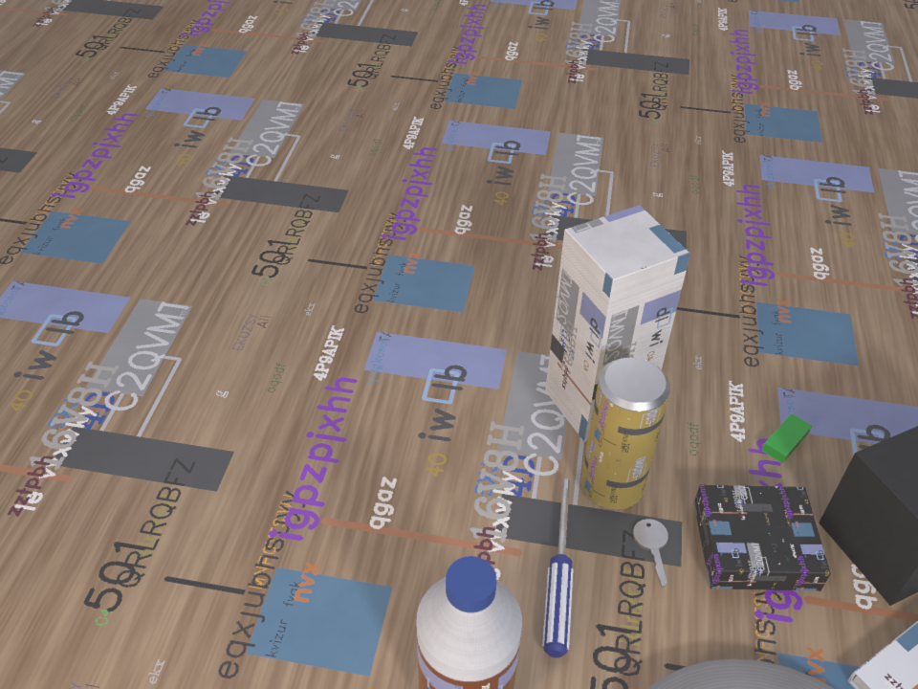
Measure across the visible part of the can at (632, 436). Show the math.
True span ≈ 5.2 cm
Edges: (590, 425), (656, 442)
Span in pixels = √((656 − 590)² + (442 − 425)²) = 68 px
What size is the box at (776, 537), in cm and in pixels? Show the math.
True span ≈ 9.0 cm
Edges: (700, 536), (820, 539)
Span in pixels = √((820 − 700)² + (539 − 536)²) = 120 px
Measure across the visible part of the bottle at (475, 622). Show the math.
True span ≈ 6.4 cm
Edges: (417, 622), (521, 622)
Span in pixels = 521 − 417 = 104 px
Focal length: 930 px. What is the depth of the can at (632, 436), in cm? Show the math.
Distance from the camera = focal length × true span / span in pixels = 930 × 5.2 / 68 = 71.1 cm
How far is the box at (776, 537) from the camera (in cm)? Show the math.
Distance from the camera = focal length × true span / span in pixels = 930 × 9.0 / 120 = 69.8 cm
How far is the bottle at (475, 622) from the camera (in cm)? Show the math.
Distance from the camera = focal length × true span / span in pixels = 930 × 6.4 / 104 = 57.2 cm
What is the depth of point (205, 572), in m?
0.726
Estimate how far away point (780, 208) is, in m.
1.059
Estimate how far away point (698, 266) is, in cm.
98.7
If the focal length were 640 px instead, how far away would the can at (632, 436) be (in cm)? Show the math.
Distance from the camera = focal length × true span / span in pixels = 640 × 5.2 / 68 = 48.9 cm
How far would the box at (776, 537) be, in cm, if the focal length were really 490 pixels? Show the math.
Distance from the camera = focal length × true span / span in pixels = 490 × 9.0 / 120 = 36.8 cm
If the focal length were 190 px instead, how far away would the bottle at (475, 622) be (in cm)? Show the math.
Distance from the camera = focal length × true span / span in pixels = 190 × 6.4 / 104 = 11.7 cm
